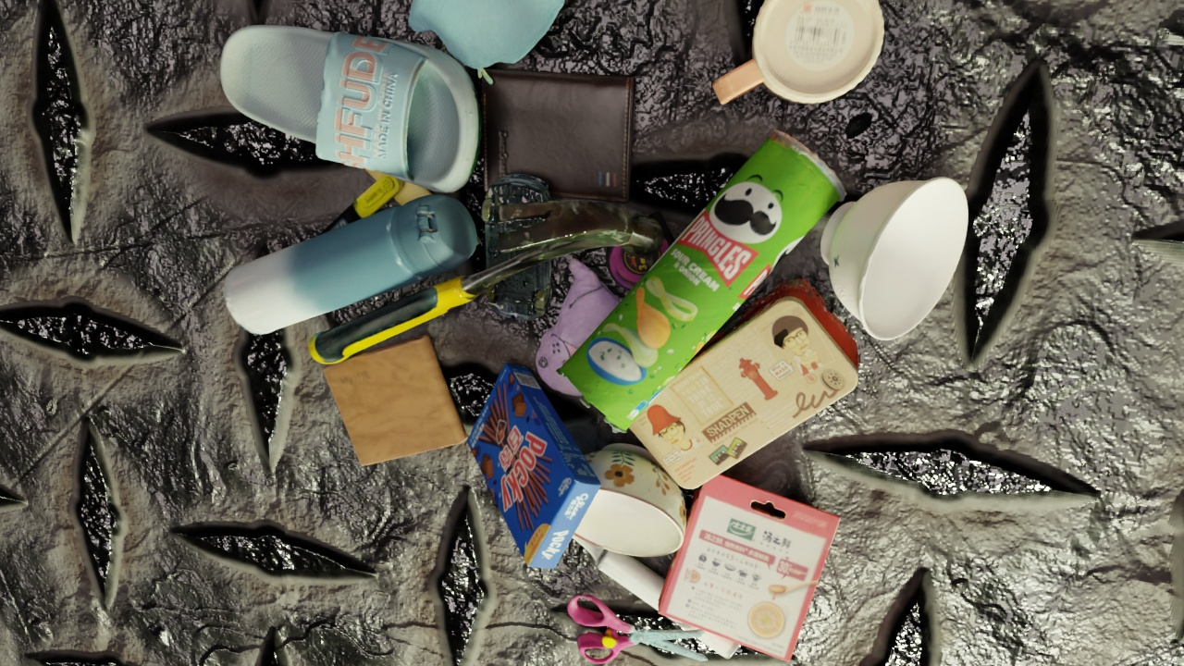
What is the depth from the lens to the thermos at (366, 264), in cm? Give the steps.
Opposite edges: (226, 308), (474, 222)
Actual span across the view: about 21.4 cm
Apparent span = sqrt((474 - 226)^2 + (308 - 222)^2) = 262 px
Focal length: about 850 px
Depth = focal length * actual span / apparent span = 850 * 21.4 / 262 = 69.4 cm
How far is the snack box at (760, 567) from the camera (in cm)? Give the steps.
Opposite edges: (773, 493), (722, 636)
Actual span across the view: about 12.6 cm
Apparent span = sqrt((773 - 722)^2 + (636 - 493)^2) = 152 px
Depth = focal length * actual span / apparent span = 850 * 12.6 / 152 = 70.5 cm
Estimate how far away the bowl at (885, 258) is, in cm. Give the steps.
Opposite edges: (891, 182), (891, 340)
Actual span across the view: about 11.2 cm
Apparent span = 340 - 182 = 158 px
Depth = focal length * actual span / apparent span = 850 * 11.2 / 158 = 60.3 cm
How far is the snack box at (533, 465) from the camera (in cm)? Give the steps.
Opposite edges: (510, 364), (552, 568)
Actual span across the view: about 16.7 cm
Apparent span = sqrt((552 - 510)^2 + (568 - 364)^2) = 208 px
Depth = focal length * actual span / apparent span = 850 * 16.7 / 208 = 68.2 cm
